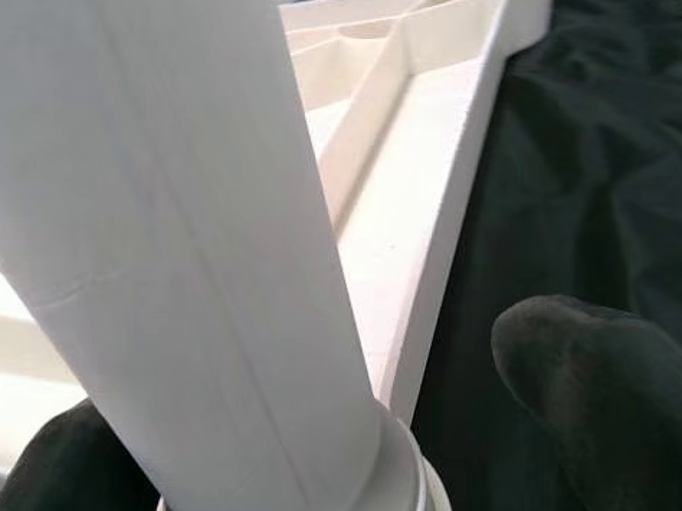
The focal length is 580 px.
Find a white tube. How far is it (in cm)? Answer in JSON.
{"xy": [111, 128], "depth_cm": 5.2}
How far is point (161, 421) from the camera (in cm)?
6.3
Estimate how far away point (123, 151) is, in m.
0.054
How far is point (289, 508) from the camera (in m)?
0.071
